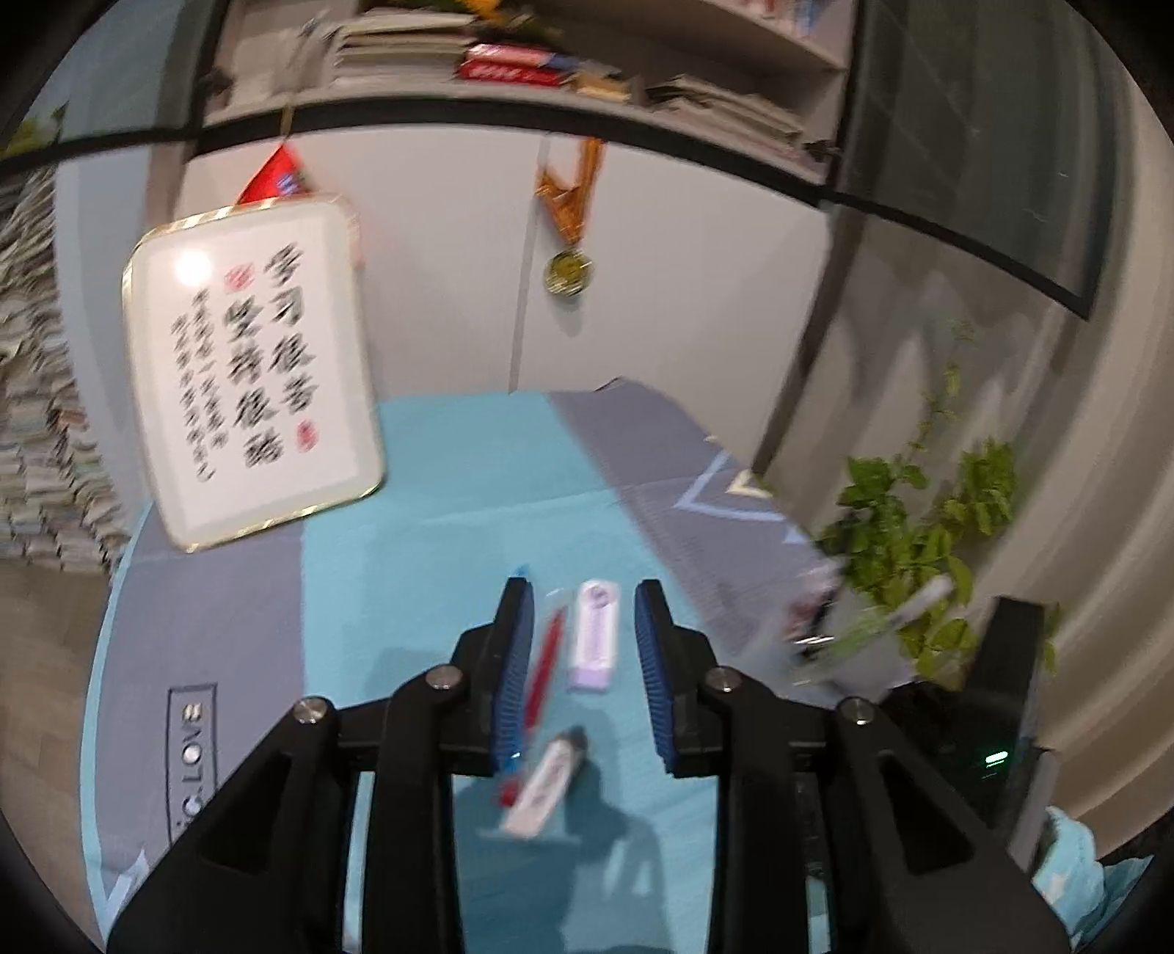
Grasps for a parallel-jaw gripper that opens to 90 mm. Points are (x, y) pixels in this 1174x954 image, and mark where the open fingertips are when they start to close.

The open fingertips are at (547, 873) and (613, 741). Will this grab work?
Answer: No

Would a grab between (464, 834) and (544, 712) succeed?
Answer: No

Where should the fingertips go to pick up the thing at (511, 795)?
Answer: [[502, 853], [571, 724]]

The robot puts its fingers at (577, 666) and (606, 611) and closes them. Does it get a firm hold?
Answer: No

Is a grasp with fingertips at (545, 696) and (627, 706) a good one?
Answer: No

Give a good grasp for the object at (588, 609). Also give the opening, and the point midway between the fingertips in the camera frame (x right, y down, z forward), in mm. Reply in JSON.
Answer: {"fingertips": [[555, 631], [629, 643]], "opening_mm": 45, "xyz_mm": [2, 95, 260]}

